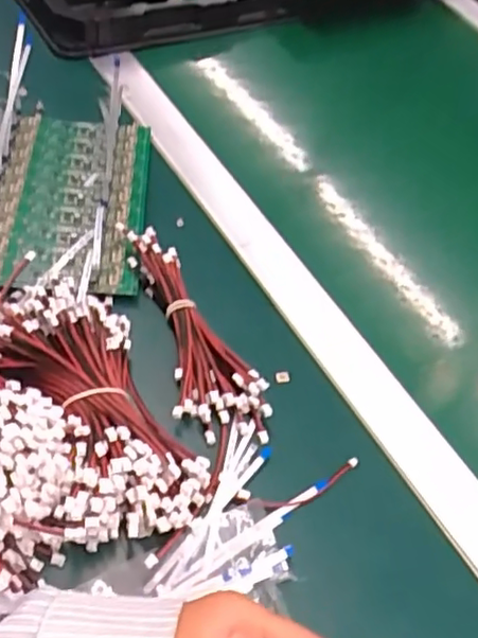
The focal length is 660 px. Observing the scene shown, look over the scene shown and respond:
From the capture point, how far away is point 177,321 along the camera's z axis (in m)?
0.437

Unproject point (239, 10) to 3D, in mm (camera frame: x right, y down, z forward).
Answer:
(-1, -312, 687)

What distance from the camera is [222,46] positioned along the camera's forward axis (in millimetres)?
701

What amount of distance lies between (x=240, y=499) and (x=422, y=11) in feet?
2.009

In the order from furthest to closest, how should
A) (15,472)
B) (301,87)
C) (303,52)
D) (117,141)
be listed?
1. (301,87)
2. (303,52)
3. (117,141)
4. (15,472)

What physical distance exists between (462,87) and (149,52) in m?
0.425

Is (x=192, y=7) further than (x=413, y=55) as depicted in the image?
No

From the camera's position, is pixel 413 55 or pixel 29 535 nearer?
pixel 29 535

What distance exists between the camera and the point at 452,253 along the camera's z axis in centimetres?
106.9

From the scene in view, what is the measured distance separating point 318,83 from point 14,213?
1.696 ft

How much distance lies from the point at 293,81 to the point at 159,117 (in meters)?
0.335

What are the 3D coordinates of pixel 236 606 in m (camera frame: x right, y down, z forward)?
(-0.001, 0.118, 0.268)

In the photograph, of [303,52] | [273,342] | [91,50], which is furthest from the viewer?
[303,52]

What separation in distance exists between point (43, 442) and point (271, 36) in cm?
55.1

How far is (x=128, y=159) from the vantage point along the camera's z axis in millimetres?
536

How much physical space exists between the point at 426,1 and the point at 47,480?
66.7cm

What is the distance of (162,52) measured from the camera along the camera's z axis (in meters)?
0.665

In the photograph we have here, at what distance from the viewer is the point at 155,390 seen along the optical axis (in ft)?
1.369

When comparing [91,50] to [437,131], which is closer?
[91,50]

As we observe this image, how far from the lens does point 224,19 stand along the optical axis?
26.74 inches

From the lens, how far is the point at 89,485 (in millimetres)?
332

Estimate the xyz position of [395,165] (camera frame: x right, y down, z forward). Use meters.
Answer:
(0.226, -0.221, 0.991)

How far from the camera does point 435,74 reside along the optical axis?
0.845 m
